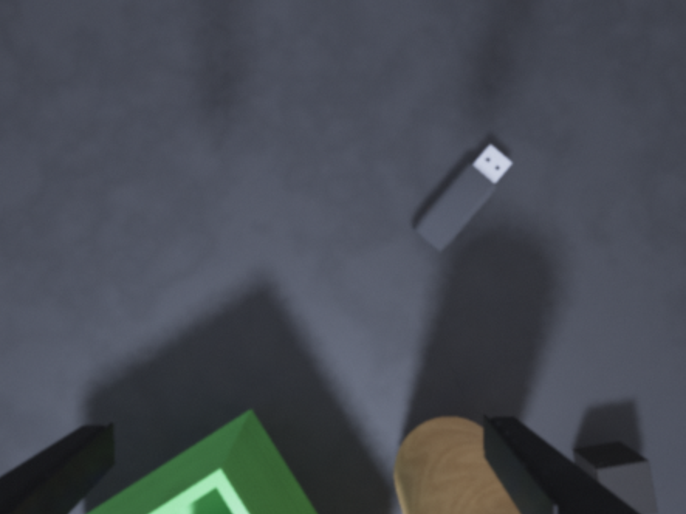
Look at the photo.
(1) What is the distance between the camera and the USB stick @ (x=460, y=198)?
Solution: 210 mm.
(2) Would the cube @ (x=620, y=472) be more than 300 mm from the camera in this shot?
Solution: No.
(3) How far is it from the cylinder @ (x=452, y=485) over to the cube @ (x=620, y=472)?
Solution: 83 mm.
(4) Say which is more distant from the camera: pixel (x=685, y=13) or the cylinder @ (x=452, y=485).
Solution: Pixel (x=685, y=13).
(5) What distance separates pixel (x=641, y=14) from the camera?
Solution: 220 mm.
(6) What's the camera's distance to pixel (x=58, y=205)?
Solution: 215 mm.
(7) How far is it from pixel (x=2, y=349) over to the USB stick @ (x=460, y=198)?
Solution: 205 mm.
